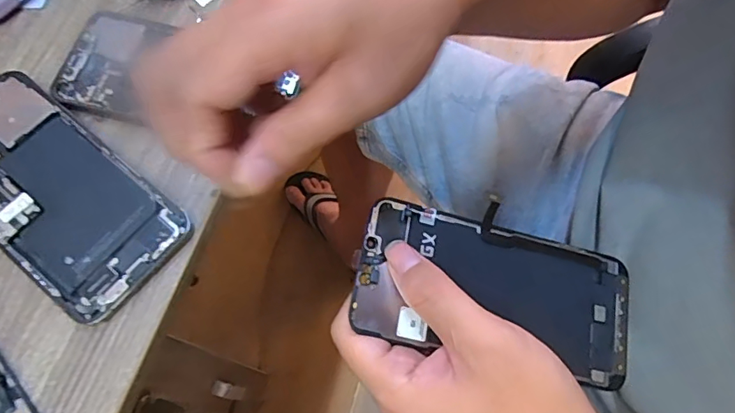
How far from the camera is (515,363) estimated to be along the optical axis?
223 millimetres

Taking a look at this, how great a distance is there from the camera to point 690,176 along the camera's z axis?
0.307m

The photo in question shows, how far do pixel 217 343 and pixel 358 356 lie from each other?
2.427 feet

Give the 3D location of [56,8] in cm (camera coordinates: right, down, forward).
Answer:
(-21.0, -13.4, 34.0)

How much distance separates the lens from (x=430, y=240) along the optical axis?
0.274m

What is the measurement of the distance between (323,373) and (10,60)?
79.9 cm

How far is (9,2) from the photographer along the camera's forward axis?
33.3 cm

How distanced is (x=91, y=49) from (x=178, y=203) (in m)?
0.125

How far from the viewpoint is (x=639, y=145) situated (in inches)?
13.25

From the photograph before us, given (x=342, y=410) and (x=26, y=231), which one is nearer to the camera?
(x=26, y=231)

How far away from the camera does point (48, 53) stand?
1.080 feet

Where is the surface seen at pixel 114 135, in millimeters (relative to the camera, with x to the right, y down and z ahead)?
(-154, -43, 307)

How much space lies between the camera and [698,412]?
28.0 cm

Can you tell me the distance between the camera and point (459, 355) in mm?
226

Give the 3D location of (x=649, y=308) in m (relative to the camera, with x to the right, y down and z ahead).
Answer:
(0.178, 0.065, 0.318)

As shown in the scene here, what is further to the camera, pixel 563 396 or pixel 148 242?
pixel 148 242

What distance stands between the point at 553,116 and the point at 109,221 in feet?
1.266

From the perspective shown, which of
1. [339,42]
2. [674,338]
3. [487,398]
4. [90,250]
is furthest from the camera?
[674,338]

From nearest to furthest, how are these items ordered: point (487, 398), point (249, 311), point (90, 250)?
point (487, 398), point (90, 250), point (249, 311)

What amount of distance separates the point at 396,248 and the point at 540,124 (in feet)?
0.902

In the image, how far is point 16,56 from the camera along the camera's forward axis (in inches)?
12.85

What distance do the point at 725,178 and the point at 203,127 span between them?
0.284m
